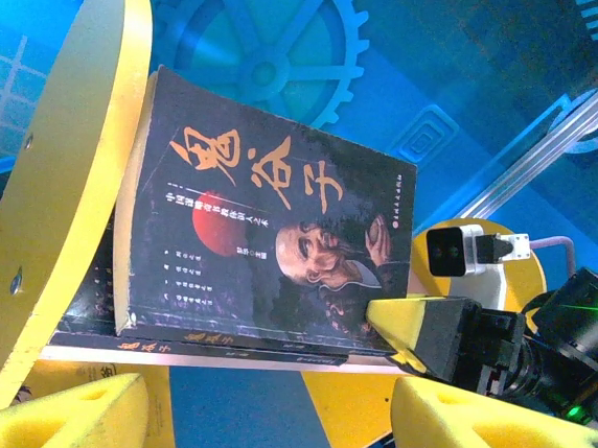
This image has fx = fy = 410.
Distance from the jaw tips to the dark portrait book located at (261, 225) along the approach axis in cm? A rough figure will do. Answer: ~16 cm
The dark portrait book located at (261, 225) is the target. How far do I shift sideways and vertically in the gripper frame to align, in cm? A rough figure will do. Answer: 1 cm to the left, then 3 cm down
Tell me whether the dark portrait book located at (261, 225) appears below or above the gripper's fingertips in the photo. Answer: above
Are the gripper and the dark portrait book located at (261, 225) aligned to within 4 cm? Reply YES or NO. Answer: YES
